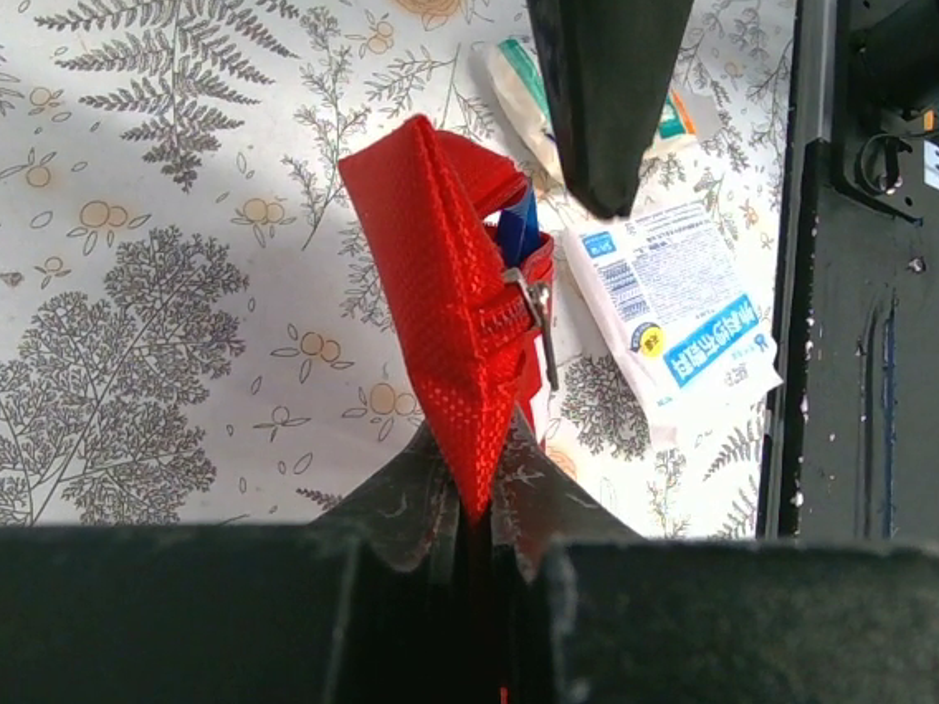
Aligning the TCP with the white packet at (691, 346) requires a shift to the right.
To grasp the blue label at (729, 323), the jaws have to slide right.
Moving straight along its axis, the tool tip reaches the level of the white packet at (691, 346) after 13 centimeters.
